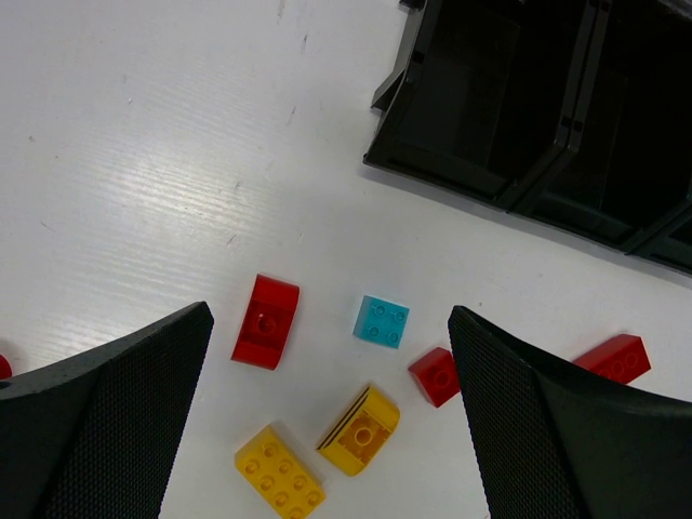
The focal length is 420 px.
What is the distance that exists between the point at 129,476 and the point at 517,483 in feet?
0.287

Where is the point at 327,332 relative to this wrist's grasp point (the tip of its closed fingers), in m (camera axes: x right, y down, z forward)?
(-0.007, 0.035, 0.167)

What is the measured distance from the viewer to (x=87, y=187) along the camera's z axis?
27.8 cm

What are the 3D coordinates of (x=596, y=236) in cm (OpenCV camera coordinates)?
(20.8, -2.1, 34.6)

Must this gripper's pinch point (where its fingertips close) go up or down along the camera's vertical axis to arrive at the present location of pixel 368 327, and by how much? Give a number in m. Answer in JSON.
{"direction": "down", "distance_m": 0.029}

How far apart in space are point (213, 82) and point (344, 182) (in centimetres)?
11.6

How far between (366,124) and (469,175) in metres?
0.088

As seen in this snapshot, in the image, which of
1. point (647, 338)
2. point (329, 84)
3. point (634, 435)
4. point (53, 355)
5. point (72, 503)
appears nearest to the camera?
point (634, 435)

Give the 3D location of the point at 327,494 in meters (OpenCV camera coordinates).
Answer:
(-0.013, 0.175, 0.316)

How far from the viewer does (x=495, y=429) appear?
10.5 centimetres

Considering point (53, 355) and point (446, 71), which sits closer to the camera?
point (53, 355)

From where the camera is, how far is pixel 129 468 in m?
0.097

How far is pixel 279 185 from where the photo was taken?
1.013ft

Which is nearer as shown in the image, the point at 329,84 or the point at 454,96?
the point at 329,84

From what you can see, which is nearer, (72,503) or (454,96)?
(72,503)

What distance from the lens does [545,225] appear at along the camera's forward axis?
340 mm

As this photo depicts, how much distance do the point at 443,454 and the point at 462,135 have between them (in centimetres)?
25.8

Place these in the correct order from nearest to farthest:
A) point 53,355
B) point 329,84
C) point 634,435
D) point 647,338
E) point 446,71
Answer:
point 634,435
point 53,355
point 329,84
point 446,71
point 647,338

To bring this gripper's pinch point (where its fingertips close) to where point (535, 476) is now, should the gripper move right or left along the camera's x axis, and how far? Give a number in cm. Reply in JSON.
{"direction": "right", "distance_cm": 4.4}

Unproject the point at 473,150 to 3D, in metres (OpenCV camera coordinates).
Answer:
(0.105, -0.091, 0.344)

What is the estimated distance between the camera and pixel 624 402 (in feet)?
0.220

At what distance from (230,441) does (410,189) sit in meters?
0.230

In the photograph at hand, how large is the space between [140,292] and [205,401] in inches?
3.47

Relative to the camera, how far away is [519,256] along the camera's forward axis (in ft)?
1.172

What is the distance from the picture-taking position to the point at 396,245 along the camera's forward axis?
0.330 meters

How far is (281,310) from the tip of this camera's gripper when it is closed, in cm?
14.5

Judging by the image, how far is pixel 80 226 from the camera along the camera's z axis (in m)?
0.277
